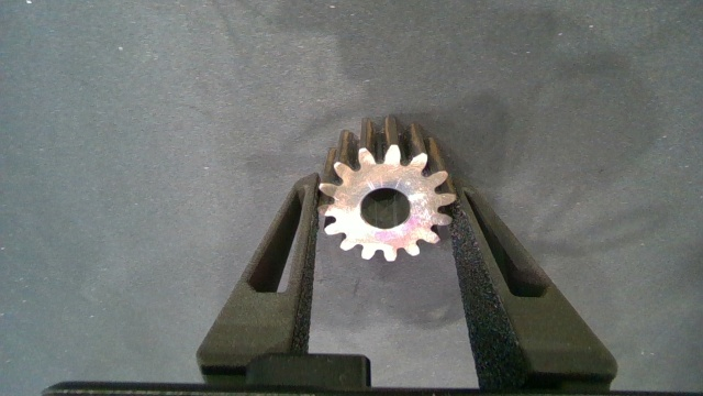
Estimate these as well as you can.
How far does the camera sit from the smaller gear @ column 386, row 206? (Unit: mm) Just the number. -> 120
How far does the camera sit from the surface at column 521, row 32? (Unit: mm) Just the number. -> 104
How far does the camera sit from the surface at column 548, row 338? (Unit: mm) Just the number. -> 68
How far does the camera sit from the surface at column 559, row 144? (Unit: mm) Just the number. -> 121
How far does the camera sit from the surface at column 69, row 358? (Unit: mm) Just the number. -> 206
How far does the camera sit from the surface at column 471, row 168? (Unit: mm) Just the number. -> 127
